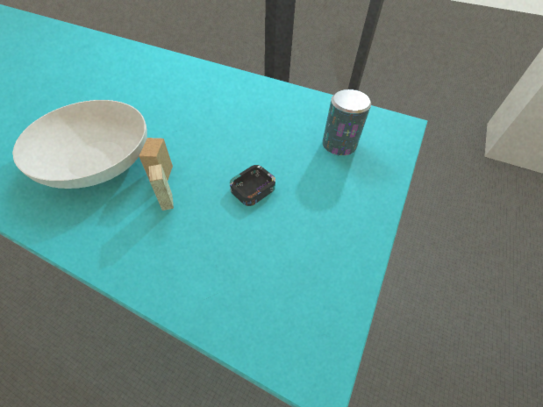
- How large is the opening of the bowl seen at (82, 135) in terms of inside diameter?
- ~22.8 cm
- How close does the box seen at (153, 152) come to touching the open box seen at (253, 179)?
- ~12.4 cm
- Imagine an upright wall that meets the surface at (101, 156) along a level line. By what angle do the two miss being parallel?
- ~90 degrees
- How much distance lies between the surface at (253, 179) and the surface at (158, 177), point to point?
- ~17.8 cm
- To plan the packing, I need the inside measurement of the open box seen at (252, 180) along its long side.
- ~6.2 cm
